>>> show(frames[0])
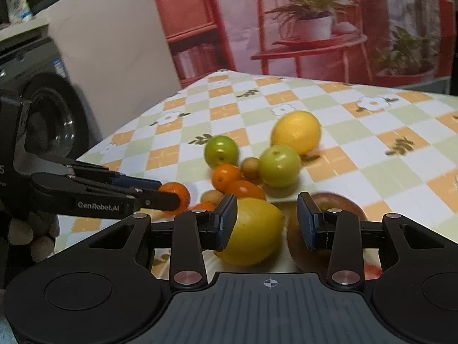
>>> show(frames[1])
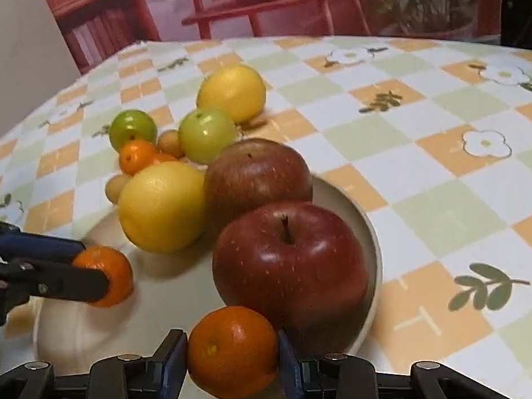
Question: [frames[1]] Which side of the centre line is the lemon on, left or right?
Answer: Left

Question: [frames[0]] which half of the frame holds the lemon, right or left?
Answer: Right

